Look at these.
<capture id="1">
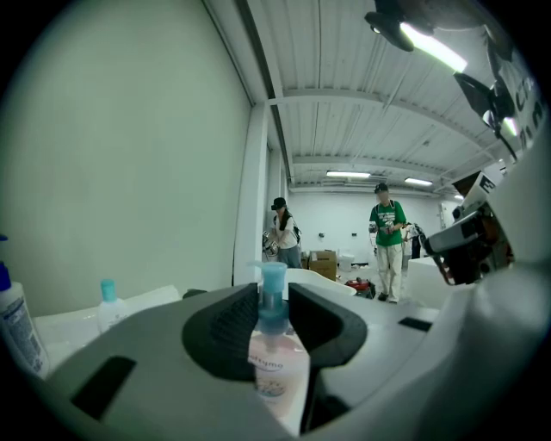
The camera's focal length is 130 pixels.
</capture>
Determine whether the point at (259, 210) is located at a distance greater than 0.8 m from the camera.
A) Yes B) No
A
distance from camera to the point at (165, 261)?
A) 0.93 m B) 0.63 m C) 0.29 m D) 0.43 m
D
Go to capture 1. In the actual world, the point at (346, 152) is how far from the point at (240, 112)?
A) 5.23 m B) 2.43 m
B
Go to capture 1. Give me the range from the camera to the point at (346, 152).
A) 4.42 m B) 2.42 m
B
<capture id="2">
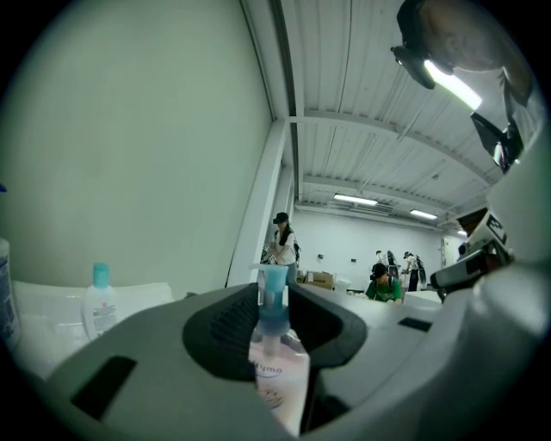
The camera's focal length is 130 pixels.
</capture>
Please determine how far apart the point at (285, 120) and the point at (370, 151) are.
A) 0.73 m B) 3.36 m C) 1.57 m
C
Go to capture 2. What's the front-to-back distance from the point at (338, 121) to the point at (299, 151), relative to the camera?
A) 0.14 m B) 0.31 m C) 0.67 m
C
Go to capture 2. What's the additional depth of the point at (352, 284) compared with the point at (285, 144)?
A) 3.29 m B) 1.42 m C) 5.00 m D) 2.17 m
B
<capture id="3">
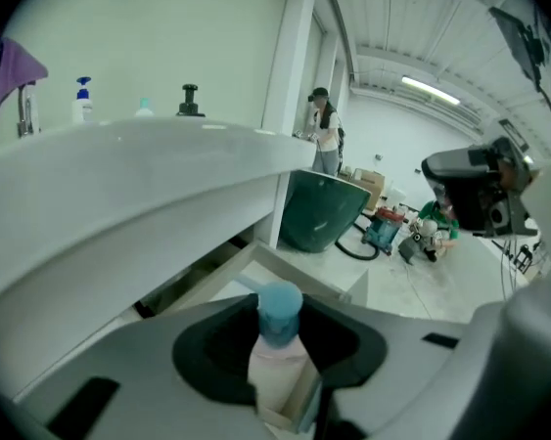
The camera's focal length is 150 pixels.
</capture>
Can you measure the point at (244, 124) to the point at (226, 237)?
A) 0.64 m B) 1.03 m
B
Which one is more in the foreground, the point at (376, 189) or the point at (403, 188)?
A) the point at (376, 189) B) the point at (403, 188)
A
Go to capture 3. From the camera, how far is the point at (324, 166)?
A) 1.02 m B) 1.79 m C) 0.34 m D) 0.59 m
B
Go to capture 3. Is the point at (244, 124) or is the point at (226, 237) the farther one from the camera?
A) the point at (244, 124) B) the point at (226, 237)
A
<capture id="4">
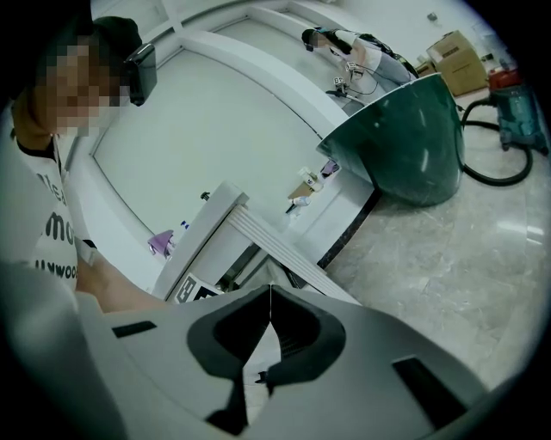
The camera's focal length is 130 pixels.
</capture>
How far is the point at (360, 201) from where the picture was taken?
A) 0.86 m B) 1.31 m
A
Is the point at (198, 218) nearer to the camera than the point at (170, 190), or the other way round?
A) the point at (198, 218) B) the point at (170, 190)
A
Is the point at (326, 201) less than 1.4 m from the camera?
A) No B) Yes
B
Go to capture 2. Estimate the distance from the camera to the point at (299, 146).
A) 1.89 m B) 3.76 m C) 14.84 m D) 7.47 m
A
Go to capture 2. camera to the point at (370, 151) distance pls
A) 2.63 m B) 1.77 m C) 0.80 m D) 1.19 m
B
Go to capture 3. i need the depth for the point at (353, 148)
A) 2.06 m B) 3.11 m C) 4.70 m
B
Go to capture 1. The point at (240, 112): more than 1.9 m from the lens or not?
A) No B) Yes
A
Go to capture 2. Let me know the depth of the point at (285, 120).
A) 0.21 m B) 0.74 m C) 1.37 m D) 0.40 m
C
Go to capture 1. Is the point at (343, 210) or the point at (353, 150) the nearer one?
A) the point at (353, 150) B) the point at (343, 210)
A
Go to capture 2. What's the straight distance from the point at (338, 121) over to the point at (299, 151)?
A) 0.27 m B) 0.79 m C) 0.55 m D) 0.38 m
B
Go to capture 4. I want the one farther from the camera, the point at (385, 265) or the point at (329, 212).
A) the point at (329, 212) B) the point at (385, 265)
A
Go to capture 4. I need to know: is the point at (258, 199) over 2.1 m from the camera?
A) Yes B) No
B
